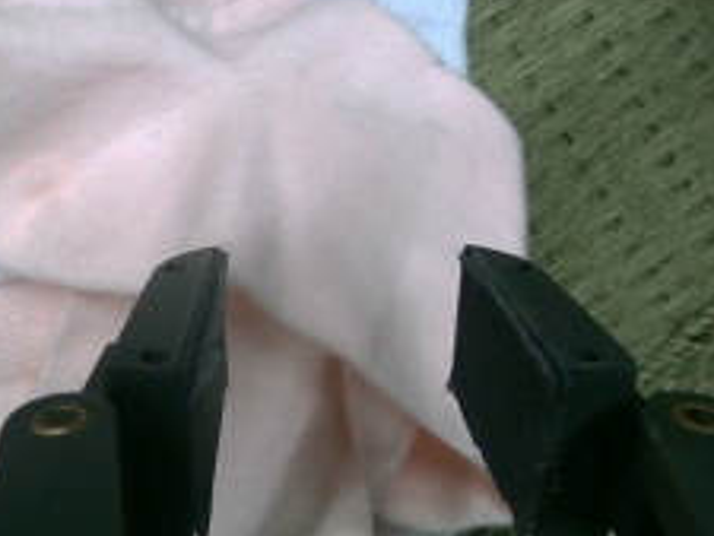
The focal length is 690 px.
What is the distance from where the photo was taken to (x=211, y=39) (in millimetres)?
136

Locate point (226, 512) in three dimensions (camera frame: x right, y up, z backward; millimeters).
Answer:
(-24, -45, -124)

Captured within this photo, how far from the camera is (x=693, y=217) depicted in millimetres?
215

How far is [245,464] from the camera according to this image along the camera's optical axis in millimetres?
125

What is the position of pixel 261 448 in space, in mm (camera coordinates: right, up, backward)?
(-18, -33, -126)

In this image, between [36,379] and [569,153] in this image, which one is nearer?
[36,379]

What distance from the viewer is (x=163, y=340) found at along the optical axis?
74mm

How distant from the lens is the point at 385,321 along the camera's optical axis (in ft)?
0.428

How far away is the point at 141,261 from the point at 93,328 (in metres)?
0.016

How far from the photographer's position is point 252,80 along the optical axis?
13.2 cm

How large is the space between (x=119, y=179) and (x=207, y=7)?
4.6 cm

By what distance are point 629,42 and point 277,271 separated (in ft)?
0.490

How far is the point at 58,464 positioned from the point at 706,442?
0.197 feet

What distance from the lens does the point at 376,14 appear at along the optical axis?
14.1 centimetres

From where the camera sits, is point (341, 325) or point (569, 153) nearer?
point (341, 325)

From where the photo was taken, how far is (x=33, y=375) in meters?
0.117
